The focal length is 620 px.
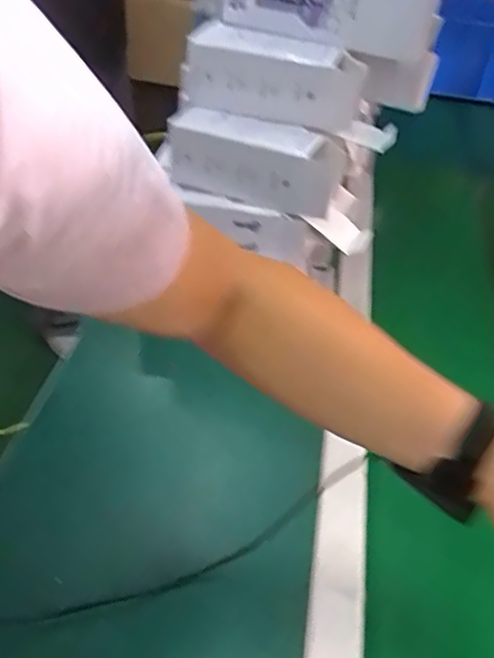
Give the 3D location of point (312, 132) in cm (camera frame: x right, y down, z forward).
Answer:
(7.3, -21.7, 70.1)

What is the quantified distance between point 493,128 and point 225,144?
0.954 metres

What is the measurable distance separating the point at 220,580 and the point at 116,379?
25.1 cm

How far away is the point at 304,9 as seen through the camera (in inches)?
27.47

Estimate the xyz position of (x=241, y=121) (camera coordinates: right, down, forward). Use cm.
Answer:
(-0.6, -23.4, 71.5)

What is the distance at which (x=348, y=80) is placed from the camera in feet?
2.176

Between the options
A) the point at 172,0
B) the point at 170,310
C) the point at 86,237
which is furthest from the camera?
the point at 172,0

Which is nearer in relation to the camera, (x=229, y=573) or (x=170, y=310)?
(x=170, y=310)

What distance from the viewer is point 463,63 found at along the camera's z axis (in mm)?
1435

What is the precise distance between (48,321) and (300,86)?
1.177 metres

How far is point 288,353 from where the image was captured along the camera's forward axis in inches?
15.71

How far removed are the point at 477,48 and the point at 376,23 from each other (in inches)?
33.39

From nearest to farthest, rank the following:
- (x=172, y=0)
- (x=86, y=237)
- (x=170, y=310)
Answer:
(x=86, y=237) → (x=170, y=310) → (x=172, y=0)

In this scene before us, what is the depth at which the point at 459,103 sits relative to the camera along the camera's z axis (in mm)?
1449

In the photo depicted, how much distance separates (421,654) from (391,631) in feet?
0.105

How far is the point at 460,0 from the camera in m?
1.452

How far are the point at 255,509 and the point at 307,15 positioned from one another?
0.536 m

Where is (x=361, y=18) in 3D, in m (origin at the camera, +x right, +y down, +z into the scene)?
(0.122, -0.332, 0.683)

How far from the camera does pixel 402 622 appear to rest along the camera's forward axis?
537 millimetres

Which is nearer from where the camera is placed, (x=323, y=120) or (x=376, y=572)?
(x=376, y=572)

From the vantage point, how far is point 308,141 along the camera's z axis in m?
0.710

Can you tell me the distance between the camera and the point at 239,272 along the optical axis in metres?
0.396

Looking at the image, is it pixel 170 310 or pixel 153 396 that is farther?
pixel 153 396
